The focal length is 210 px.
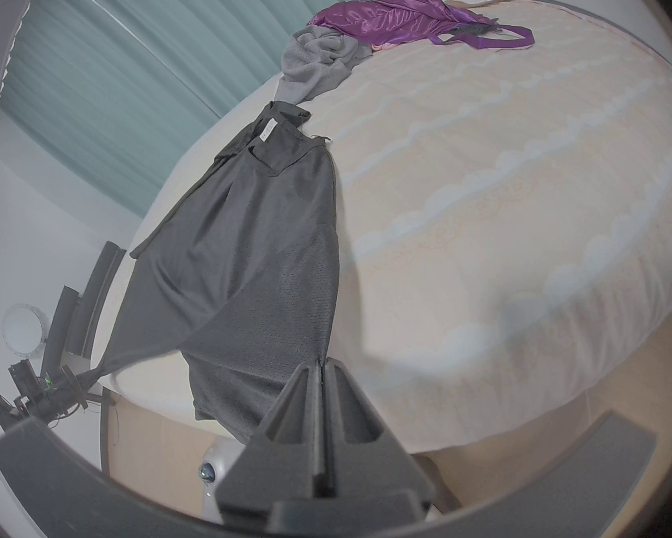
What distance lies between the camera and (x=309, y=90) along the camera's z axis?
28.9 centimetres

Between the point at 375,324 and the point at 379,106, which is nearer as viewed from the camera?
the point at 375,324

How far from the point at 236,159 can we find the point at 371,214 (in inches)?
12.41

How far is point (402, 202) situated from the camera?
0.135m

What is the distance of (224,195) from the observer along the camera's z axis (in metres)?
0.263

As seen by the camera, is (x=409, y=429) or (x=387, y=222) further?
(x=387, y=222)

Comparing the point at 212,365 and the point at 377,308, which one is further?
the point at 212,365

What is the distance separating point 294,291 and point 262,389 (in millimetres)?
65

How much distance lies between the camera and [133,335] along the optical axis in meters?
0.234

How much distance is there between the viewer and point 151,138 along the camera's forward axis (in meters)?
1.150

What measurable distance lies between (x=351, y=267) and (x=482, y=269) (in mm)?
76

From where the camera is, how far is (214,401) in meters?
0.121

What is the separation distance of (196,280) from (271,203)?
12.4 centimetres

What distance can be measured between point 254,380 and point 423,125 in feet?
0.788

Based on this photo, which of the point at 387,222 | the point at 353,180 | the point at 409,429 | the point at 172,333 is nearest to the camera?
the point at 409,429

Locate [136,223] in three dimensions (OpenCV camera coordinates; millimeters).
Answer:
(-2316, -502, 1738)

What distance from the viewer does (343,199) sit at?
16.3cm

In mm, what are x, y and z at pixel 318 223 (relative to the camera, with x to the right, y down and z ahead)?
(-12, -33, 146)

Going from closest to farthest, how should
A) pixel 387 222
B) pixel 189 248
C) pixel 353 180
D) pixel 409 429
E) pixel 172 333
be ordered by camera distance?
pixel 409 429 < pixel 387 222 < pixel 353 180 < pixel 172 333 < pixel 189 248

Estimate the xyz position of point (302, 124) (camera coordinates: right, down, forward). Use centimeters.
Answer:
(-4.7, -21.6, 26.7)

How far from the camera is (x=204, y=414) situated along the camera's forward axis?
0.128 meters

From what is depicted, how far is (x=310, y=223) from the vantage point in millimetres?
149

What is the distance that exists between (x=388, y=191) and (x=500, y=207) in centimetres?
7.5
